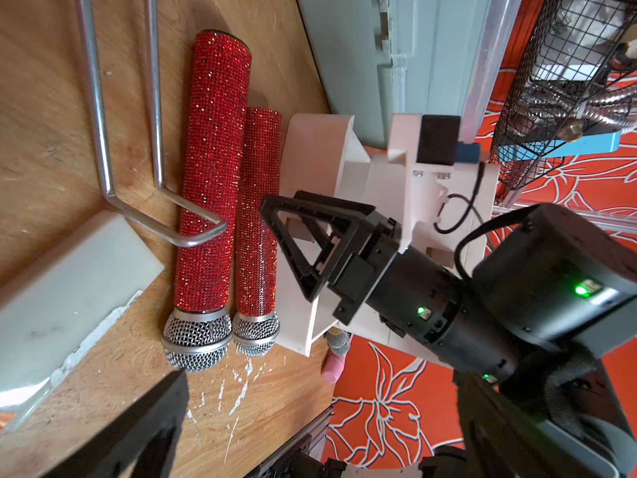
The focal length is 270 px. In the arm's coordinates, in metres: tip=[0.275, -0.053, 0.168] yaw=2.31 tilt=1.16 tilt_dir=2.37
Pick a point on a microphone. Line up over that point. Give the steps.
Microphone: at (196, 337)
Going straight down, the gripper lands at: (88, 289)
Gap right in the image ≈ 0.040 m
Gap up in the image ≈ -0.059 m
Image right, in the arm's axes = (cos(yaw), sin(yaw)) = (cos(2.31), sin(2.31)) = (-0.674, 0.739)
Image up, in the arm's axes = (-sin(yaw), cos(yaw)) = (-0.739, -0.674)
Move = gap right · image right + gap up · image up = 0.040 · (-0.674, 0.739) + (-0.059) · (-0.739, -0.674) = (0.017, 0.069) m
Target = tip + move = (0.275, -0.053) + (0.017, 0.069) = (0.292, 0.016) m
Distance to move = √(0.017² + 0.069²) = 0.071 m
Lined up already (within 0.02 m)? 0.071 ≥ 0.02, so no
